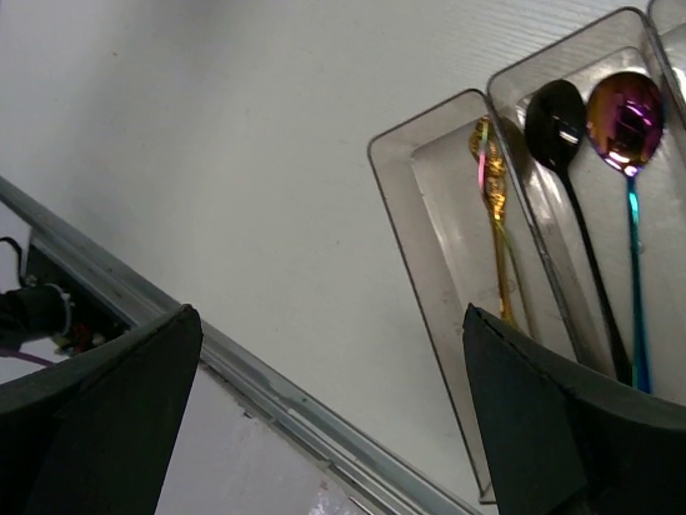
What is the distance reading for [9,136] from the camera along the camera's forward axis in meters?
0.651

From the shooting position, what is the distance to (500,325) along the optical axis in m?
0.124

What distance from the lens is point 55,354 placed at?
629 millimetres

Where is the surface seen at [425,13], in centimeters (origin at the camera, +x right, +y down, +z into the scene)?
(5.7, -16.9, 33.7)

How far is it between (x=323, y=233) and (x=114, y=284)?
0.301m

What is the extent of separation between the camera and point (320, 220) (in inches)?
15.73

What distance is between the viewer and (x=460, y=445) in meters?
0.353

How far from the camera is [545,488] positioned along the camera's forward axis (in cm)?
8.8

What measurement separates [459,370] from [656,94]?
20.9 centimetres

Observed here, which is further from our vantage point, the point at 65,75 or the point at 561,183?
the point at 65,75

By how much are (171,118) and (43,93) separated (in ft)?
0.781

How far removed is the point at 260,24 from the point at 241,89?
2.19 inches

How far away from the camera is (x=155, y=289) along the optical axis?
520 millimetres

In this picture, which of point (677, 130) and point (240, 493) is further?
point (240, 493)

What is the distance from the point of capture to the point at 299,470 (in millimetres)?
432

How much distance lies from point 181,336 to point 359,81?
288mm

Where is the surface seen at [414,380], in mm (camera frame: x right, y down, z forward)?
(54, 93, 368)

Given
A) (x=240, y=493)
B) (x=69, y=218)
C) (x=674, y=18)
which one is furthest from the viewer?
(x=69, y=218)

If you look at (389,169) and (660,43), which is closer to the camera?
(660,43)

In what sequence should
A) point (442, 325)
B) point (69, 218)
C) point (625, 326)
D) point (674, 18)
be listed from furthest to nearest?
point (69, 218)
point (442, 325)
point (625, 326)
point (674, 18)

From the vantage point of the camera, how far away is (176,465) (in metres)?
0.524

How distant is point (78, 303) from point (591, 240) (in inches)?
21.78

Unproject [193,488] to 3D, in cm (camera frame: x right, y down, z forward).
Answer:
(-15.8, 24.3, 51.4)
